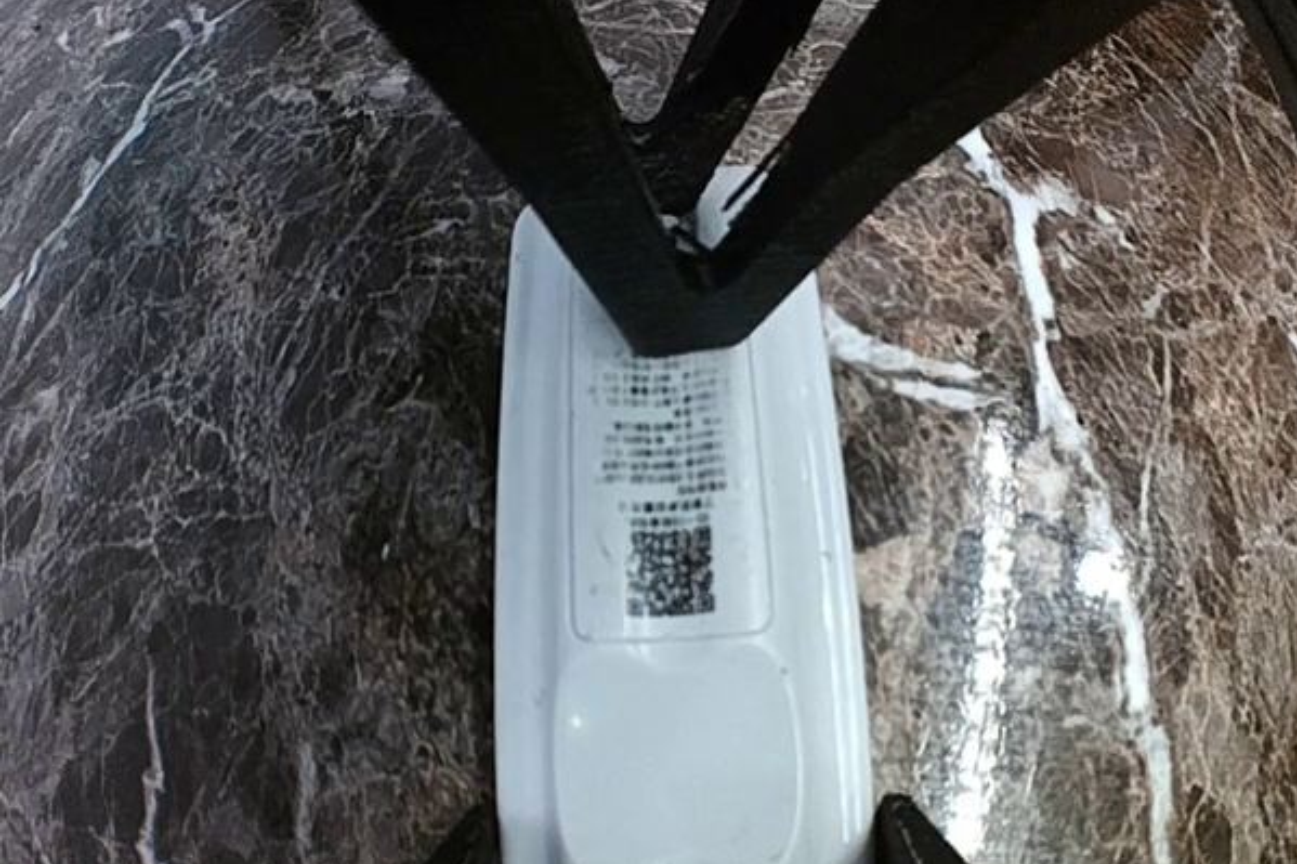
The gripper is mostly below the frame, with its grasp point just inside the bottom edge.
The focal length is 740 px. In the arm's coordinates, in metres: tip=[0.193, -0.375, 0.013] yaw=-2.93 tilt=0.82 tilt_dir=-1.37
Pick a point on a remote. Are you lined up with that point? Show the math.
Remote: at (683, 769)
Spot straight below the gripper: (692, 838)
Error right in the picture: about -0.001 m
Error up in the picture: about 0.010 m
Picture right, in the arm's axes = (cos(yaw), sin(yaw)) = (cos(-2.93), sin(-2.93)) = (-0.978, -0.210)
Picture up, in the arm's axes = (-sin(yaw), cos(yaw)) = (0.210, -0.978)
Move = error right * picture right + error up * picture up = -0.001 * (-0.978, -0.210) + 0.010 * (0.210, -0.978) = (0.003, -0.010) m
Goal = tip + move = (0.193, -0.375) + (0.003, -0.010) = (0.196, -0.385) m
Distance to move = sqrt(0.003^2 + (-0.010)^2) = 0.010 m
Lined up (within 0.02 m)? 0.010 < 0.02, so yes
